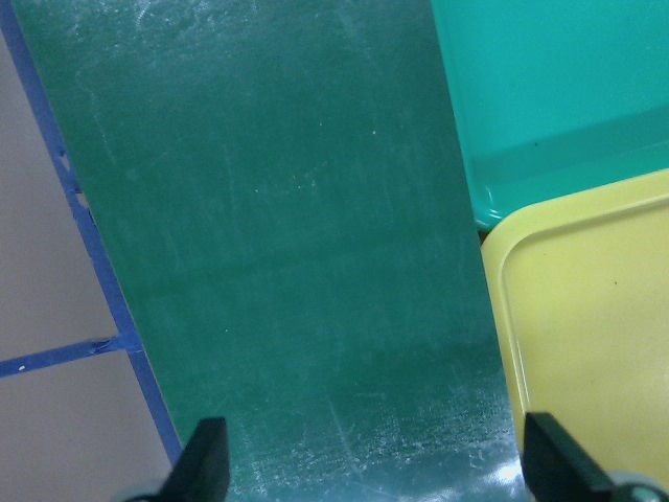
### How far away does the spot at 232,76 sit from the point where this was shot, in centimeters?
18.6cm

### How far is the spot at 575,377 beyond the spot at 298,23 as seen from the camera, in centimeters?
11.3cm

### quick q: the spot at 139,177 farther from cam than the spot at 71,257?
No

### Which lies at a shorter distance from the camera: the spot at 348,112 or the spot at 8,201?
The spot at 348,112

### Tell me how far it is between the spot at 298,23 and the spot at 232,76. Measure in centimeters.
3.2cm

